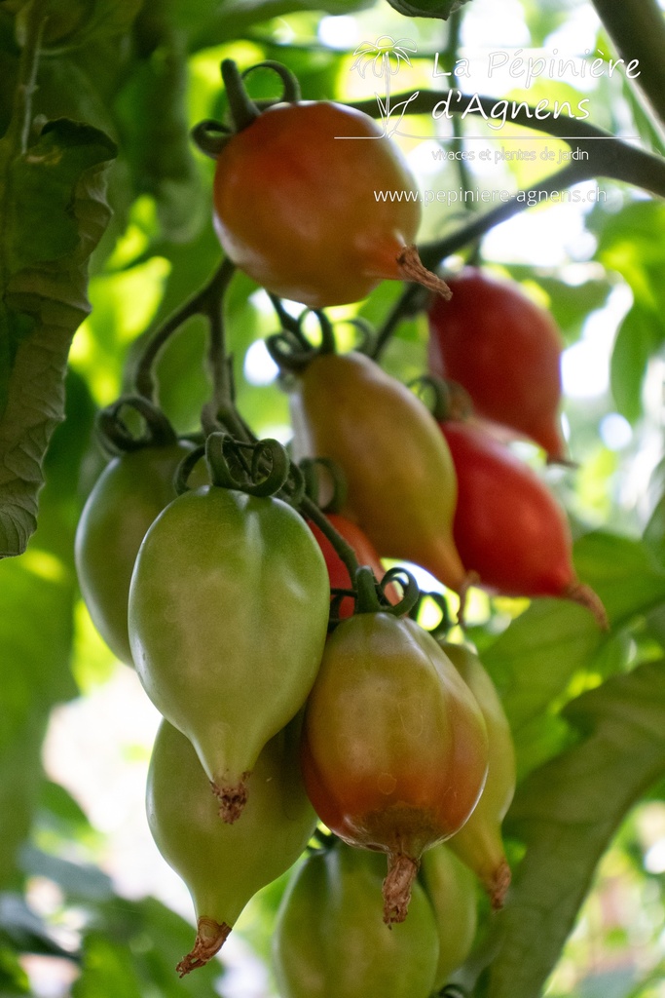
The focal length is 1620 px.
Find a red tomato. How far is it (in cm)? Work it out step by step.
Pixel: (314, 203)
Edges: (247, 127), (381, 279)
Span in the image = √((381 - 247)² + (279 - 127)²) = 203 px
Real span ≈ 3.6 cm
Depth = focal length · real span / span in the image = 1620 · 3.6 / 203 = 28.7 cm
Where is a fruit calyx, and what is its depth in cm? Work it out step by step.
Pixel: (241, 105)
Edges: (197, 147), (285, 66)
Span in the image = √((285 - 197)² + (147 - 66)²) = 120 px
Real span ≈ 2.3 cm
Depth = focal length · real span / span in the image = 1620 · 2.3 / 120 = 31.0 cm
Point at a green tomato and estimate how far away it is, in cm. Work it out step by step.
Pixel: (227, 624)
Edges: (227, 489), (227, 819)
Span in the image = 819 - 489 = 330 px
Real span ≈ 5.1 cm
Depth = focal length · real span / span in the image = 1620 · 5.1 / 330 = 25.0 cm
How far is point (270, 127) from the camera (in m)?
0.298
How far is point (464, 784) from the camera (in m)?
0.257
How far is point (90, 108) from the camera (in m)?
0.359
